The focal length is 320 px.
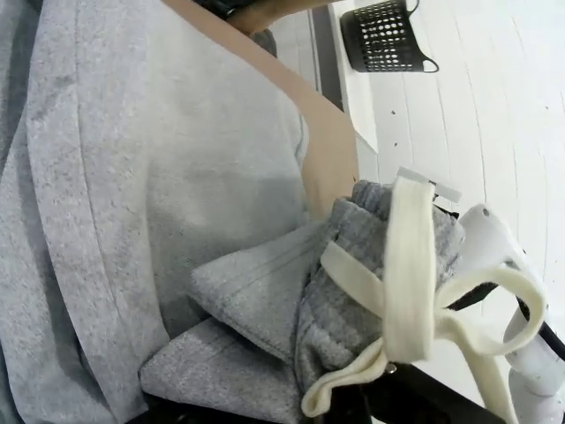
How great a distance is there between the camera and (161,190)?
15.6 cm

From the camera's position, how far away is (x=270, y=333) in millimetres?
94

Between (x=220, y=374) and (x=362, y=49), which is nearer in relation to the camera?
(x=220, y=374)

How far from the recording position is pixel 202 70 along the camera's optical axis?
18.1cm

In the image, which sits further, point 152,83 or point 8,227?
point 152,83

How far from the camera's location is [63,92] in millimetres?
102

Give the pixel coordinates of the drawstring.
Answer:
(415,264)

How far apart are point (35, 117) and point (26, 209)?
3.5 cm

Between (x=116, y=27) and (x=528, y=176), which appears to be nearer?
(x=116, y=27)

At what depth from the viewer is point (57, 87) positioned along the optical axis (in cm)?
9.9

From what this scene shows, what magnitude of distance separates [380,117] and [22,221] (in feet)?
5.508

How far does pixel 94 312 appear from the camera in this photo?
0.112 m

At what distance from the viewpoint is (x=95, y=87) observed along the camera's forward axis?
0.385 ft

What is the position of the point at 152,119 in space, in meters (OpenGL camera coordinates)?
(-0.065, 0.048, -0.146)

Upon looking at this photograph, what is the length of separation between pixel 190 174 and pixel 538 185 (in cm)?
185.7

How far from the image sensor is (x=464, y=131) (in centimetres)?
143.1

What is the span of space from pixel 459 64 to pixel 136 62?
1751 millimetres

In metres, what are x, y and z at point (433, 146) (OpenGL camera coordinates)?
(0.780, 0.361, -1.503)
